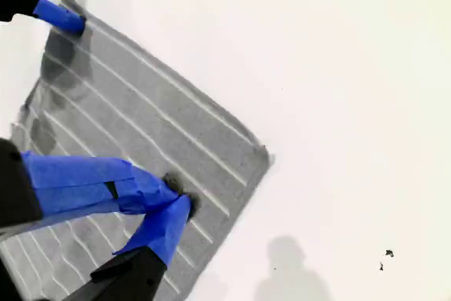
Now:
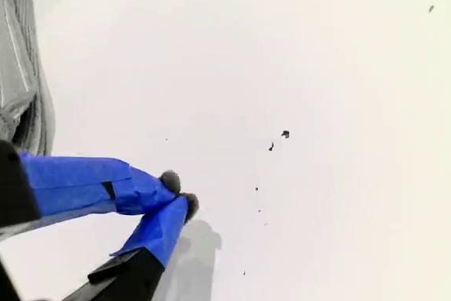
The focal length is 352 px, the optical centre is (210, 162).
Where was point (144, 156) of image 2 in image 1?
out of view
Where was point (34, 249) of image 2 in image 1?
out of view
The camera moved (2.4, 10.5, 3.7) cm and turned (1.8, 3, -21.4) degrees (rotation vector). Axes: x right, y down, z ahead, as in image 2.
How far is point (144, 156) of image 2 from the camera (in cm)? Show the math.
In image 1: out of view, so can't triangulate
Depth ~ 18.8 cm
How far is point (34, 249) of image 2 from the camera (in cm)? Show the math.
In image 1: out of view, so can't triangulate
Depth ~ 20.3 cm
